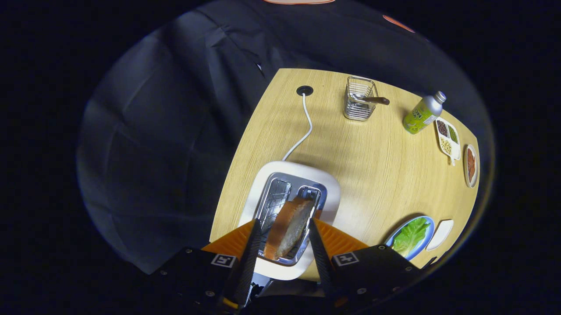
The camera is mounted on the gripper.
(1) In this picture, how far from the camera is the wooden table @ <372, 166>? Use cm. Answer in JSON.
Solution: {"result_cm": 32.2}
(2) Find the depth of the white toaster @ <326, 186>. Use cm. Answer in JSON.
Solution: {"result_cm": 18.6}
(3) How far do you reckon the spot at <244, 103> is from the wooden table @ <372, 166>? Use cm. Answer in JSON.
Solution: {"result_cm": 79.2}
